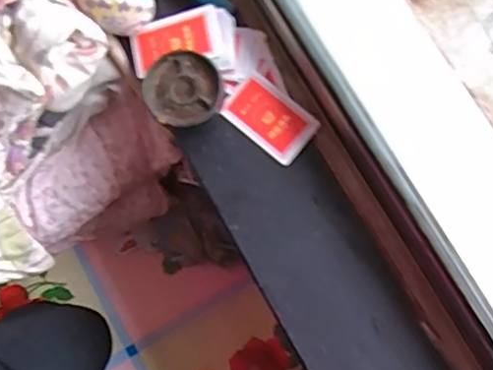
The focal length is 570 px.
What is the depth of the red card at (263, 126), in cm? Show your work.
Edges: (234, 89), (305, 148)
Real size ≈ 10.0 cm
Size in pixels = √((305 - 234)² + (148 - 89)²) = 92 px
Depth = focal length · real size / size in pixels = 570 · 10.0 / 92 = 62.0 cm
